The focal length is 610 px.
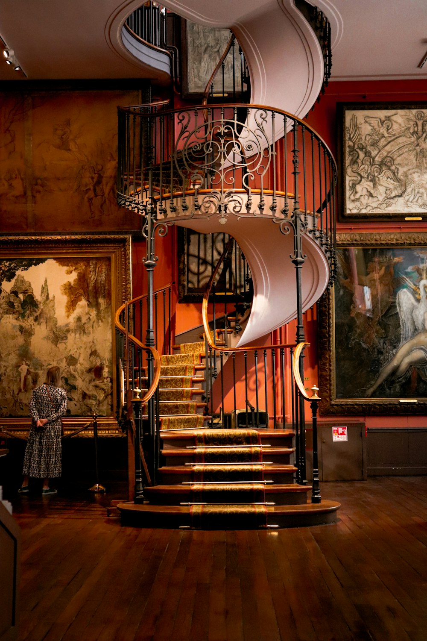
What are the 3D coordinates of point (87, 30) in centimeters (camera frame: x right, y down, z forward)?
(-143, -329, 697)

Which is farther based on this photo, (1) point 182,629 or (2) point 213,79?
(2) point 213,79

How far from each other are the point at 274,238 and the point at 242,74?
2.37m

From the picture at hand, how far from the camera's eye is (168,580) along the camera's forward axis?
3.38 m

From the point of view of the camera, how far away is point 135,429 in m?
5.20

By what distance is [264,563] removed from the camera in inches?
146

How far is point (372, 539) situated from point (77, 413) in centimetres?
420

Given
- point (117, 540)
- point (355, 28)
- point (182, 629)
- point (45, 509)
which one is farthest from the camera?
point (355, 28)

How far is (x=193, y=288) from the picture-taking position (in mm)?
7680

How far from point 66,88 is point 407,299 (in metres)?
5.07

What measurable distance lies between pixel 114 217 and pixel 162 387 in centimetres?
247

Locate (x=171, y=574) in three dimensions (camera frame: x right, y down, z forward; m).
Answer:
(-0.24, 1.45, 3.51)

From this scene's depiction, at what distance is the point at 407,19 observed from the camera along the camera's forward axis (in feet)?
22.8

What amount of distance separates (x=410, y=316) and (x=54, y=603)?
5.81 m

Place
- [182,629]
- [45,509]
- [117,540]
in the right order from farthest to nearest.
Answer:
[45,509], [117,540], [182,629]

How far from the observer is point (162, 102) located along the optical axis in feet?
21.6

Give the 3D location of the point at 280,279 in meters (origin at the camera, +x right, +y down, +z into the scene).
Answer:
(0.73, -0.45, 6.68)

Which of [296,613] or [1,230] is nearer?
[296,613]

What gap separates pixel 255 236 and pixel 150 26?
340cm

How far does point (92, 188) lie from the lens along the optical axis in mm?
7727

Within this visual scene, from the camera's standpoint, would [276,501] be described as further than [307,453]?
No

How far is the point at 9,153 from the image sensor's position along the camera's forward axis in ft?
25.5

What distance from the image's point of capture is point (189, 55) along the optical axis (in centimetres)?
771
